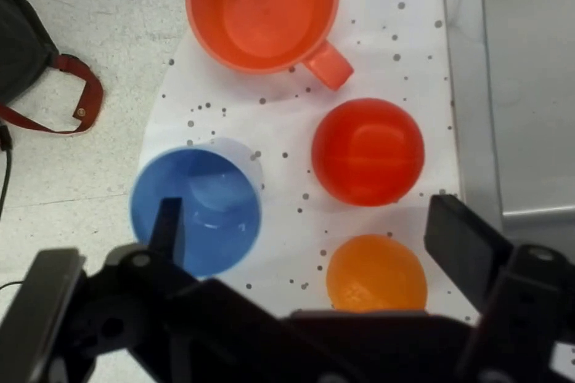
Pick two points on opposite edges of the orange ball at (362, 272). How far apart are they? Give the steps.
Actual size ≈ 4.0 cm
Endpoints: (327, 274), (423, 271)
Size in pixels = √((423 − 327)² + (274 − 271)²) = 96 px
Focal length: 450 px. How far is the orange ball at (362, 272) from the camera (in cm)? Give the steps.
Distance = focal length × actual size ÷ size in pixels = 450 × 4.0 ÷ 96 = 18.8 cm
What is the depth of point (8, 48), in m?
0.69
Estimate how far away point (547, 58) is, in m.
0.25
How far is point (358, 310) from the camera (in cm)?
18.9
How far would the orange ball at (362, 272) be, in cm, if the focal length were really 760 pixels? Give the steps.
Distance = focal length × actual size ÷ size in pixels = 760 × 4.0 ÷ 96 = 31.7 cm
